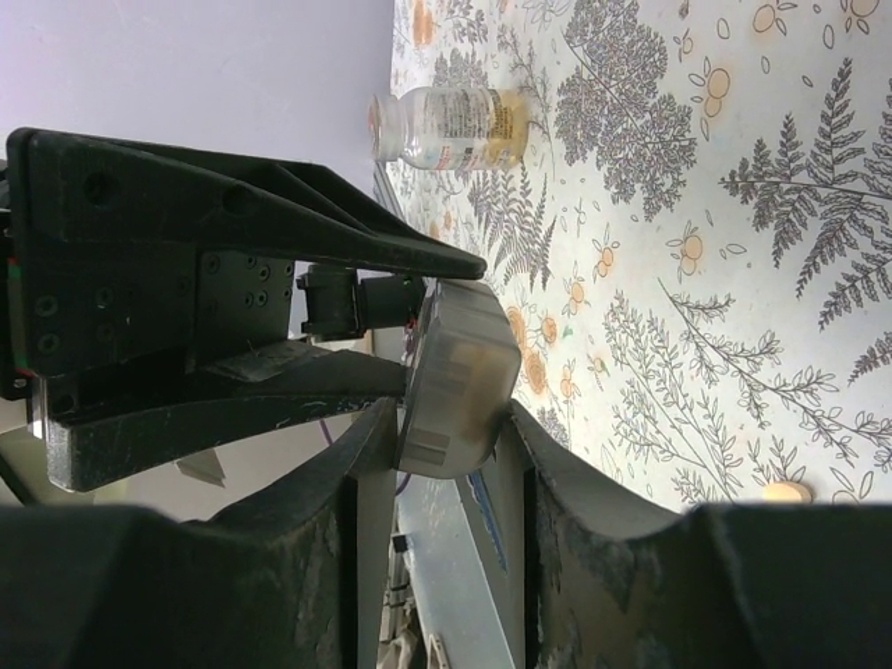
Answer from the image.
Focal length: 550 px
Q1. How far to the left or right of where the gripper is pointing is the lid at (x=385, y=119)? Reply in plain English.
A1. 3.7 centimeters left or so.

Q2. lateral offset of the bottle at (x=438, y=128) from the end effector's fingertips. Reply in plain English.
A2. Approximately 0.5 centimeters left.

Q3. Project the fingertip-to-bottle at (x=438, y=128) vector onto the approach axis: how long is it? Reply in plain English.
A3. 23.0 centimeters or so.

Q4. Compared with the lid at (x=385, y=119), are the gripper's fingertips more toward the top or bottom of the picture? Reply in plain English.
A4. The gripper's fingertips are closer to the bottom edge than the lid at (x=385, y=119).

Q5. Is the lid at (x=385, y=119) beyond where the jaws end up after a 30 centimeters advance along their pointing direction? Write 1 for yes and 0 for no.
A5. 0

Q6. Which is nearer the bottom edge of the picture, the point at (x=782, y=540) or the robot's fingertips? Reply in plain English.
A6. The point at (x=782, y=540) is closer to the bottom edge than the robot's fingertips.

